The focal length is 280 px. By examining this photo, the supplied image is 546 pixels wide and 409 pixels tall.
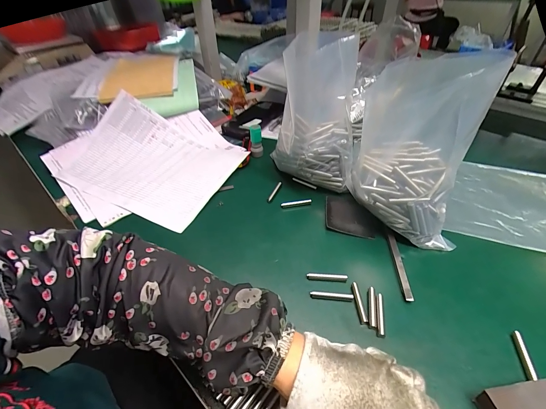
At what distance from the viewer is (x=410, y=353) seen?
277 mm

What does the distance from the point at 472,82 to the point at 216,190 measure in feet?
1.201

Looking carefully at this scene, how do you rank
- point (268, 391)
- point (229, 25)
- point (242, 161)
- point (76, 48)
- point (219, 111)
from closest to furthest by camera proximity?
point (268, 391) → point (242, 161) → point (219, 111) → point (76, 48) → point (229, 25)

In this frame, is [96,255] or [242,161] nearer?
[96,255]

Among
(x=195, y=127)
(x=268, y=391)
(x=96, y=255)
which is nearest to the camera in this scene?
(x=96, y=255)

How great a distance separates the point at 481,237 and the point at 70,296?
0.479 m

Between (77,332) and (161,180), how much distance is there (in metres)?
0.320

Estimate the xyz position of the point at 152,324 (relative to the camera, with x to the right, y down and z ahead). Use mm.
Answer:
(-97, 97, 221)

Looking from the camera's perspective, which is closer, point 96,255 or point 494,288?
point 96,255

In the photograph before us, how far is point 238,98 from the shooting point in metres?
0.737

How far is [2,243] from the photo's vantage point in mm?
184

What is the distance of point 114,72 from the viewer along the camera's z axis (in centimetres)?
83.0

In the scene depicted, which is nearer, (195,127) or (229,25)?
(195,127)

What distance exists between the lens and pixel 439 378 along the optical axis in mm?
261

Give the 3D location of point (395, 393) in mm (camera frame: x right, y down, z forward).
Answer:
(89, 137, 199)

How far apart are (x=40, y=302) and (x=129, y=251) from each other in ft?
0.207

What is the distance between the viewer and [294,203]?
17.61 inches

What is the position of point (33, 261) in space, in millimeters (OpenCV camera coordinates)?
(-164, 39, 188)

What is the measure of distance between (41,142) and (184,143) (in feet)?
1.018

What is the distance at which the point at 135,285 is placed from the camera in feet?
0.717

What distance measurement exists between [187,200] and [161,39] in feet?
5.277

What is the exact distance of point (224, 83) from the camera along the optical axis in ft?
2.524

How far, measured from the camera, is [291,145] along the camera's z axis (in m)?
0.431
